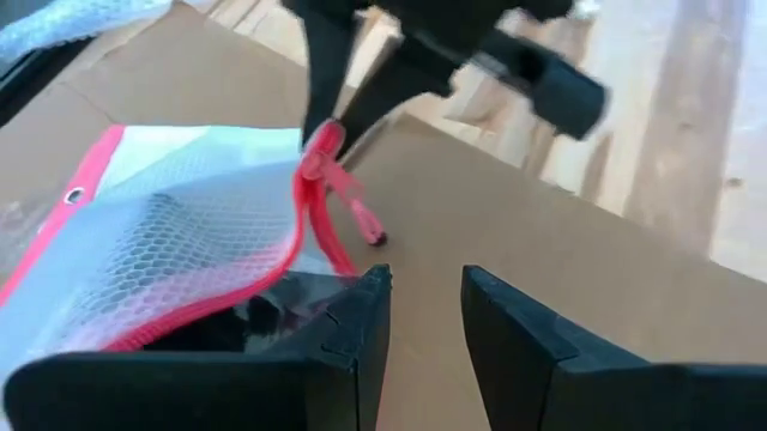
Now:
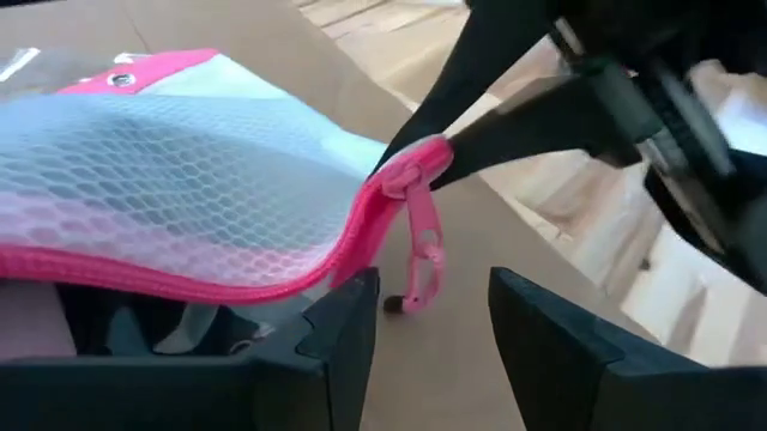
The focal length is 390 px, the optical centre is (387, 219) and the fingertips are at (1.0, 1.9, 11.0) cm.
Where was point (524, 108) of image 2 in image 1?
[378, 75]
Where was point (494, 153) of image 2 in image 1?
[374, 113]
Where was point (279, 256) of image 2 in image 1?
[271, 249]
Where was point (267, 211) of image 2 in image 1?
[249, 223]
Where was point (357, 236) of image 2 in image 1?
[308, 212]
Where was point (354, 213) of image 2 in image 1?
[296, 200]
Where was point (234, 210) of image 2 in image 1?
[231, 233]
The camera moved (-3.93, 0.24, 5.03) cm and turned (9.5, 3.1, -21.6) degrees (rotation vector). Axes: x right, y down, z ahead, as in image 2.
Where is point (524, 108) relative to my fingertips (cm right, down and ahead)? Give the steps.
Same point in image 1: (378, 75)
Lens distortion: small
Without the rotation = (378, 75) rotated by (-9.5, -3.1, 21.6) degrees = (398, 146)
Disparity in x = 398 - 524 = -126 px
Pixels from centre = 398 - 387 = 11 px
Depth = (focal length * move right - pixels from centre * move ahead) / disparity = (390 * (-3.93) - 11 * 5.03) / (-126) = (-1532.7 - 55.33) / (-126) = -1588.03 / (-126) = 12.6 cm
Right of the camera = (x - centre x) * depth / focal length = (524 - 387) * 12.6 / 390 = 4.4 cm
Down from the camera = (y - centre y) * depth / focal length = (108 - 219) * 12.6 / 390 = -3.6 cm
From the fingertips = (right, down, depth) - fingertips = (4.4, -3.6, 12.6) - (1.0, 1.9, 11.0) = (3.4, -5.5, 1.6) cm
Is that point where the fingertips would close? no
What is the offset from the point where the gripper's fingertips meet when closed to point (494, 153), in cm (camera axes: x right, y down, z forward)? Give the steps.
Same point in image 1: (374, 113)
Lens distortion: small
Without the rotation = (374, 113) rotated by (-9.5, -3.1, 21.6) degrees = (381, 177)
Disparity in x = 381 - 494 = -113 px
Pixels from centre = 381 - 387 = -6 px
Depth = (focal length * move right - pixels from centre * move ahead) / disparity = (390 * (-3.93) - (-6) * 5.03) / (-113) = (-1532.7 - (-30.18)) / (-113) = -1502.52 / (-113) = 13.3 cm
Right of the camera = (x - centre x) * depth / focal length = (494 - 387) * 13.3 / 390 = 3.6 cm
Down from the camera = (y - centre y) * depth / focal length = (153 - 219) * 13.3 / 390 = -2.3 cm
From the fingertips = (right, down, depth) - fingertips = (3.6, -2.3, 13.3) - (1.0, 1.9, 11.0) = (2.6, -4.2, 2.3) cm
Is that point where the fingertips would close? no
